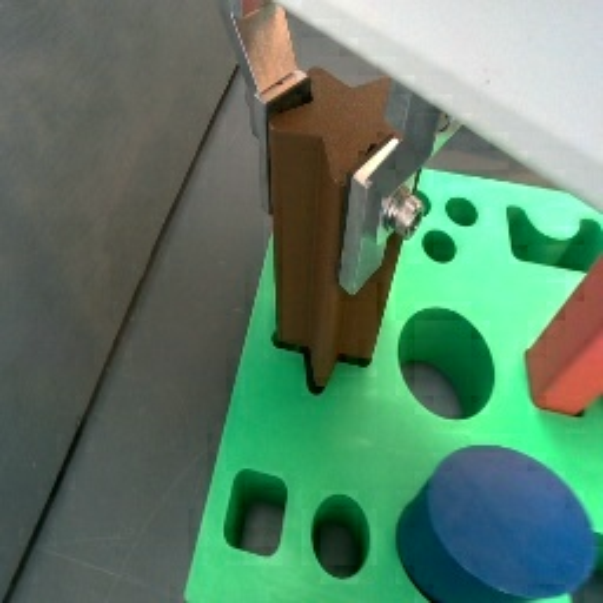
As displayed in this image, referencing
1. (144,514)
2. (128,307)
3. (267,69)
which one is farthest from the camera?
(128,307)

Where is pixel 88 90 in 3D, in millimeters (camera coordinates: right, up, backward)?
(-159, 124, -283)

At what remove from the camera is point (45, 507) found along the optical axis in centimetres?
22.1

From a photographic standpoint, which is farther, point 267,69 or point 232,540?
point 232,540

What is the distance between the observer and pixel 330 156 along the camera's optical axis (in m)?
0.126

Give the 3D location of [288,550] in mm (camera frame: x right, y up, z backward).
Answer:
(-3, -83, -165)

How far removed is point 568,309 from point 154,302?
0.863ft

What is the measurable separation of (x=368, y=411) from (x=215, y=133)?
0.279 meters

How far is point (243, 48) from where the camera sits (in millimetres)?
121

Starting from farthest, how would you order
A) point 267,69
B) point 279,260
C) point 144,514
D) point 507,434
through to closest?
point 144,514 > point 507,434 > point 279,260 > point 267,69

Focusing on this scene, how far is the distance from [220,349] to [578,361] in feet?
0.683

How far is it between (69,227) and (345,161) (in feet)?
0.711

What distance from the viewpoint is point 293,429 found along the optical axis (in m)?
0.189

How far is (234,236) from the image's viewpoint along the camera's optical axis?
12.37 inches

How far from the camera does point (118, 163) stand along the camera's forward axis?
0.291m

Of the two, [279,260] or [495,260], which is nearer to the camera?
[279,260]

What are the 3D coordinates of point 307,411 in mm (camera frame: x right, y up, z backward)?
(7, -42, -193)

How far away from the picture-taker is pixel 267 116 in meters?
0.130

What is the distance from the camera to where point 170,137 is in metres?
0.334

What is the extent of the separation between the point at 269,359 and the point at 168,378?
9.2 centimetres

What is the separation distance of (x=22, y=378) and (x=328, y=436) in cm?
18.5

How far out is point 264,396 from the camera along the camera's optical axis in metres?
0.197

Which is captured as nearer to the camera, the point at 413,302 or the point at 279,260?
the point at 279,260
